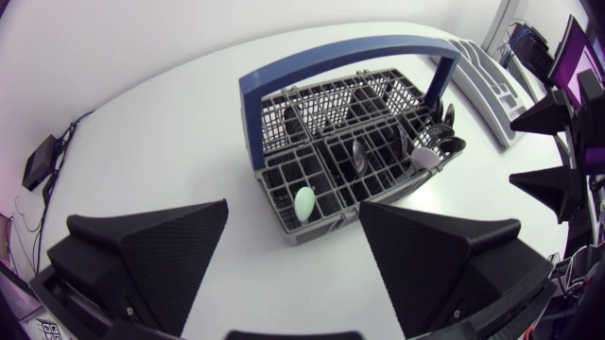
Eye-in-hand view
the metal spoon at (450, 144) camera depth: 18.0 centimeters
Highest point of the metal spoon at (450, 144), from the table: 14.1 centimeters
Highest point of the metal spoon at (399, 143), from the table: 13.6 centimeters
